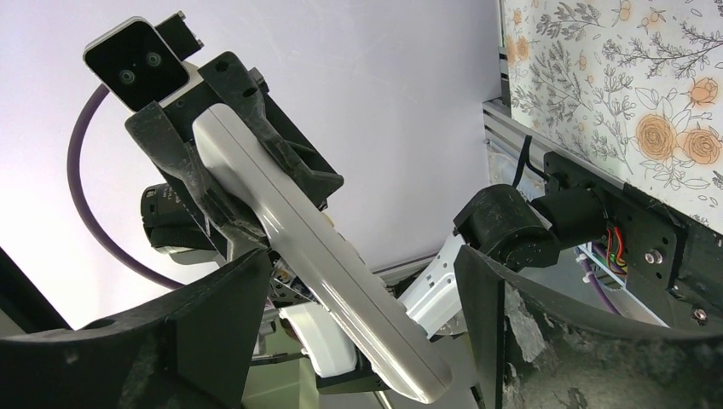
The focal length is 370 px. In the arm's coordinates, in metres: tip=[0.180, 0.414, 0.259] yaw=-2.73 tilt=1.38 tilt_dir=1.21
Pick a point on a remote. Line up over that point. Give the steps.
Remote: pixel (315, 256)
Where the gripper would land: right of the picture
Offset right in the picture ≈ -0.008 m
Offset up in the picture ≈ 0.026 m
Picture right, in the arm's axes = (cos(yaw), sin(yaw)) = (cos(-2.73), sin(-2.73)) = (-0.916, -0.400)
Picture up, in the arm's axes = (-sin(yaw), cos(yaw)) = (0.400, -0.916)
Move = offset right · picture right + offset up · picture up = -0.008 · (-0.916, -0.400) + 0.026 · (0.400, -0.916) = (0.018, -0.021) m
Target = tip + move = (0.180, 0.414) + (0.018, -0.021) = (0.198, 0.393) m
Length of the move = √(0.018² + (-0.021)²) = 0.028 m
Lined up before the move (within 0.02 m)? 0.028 ≥ 0.02, so no
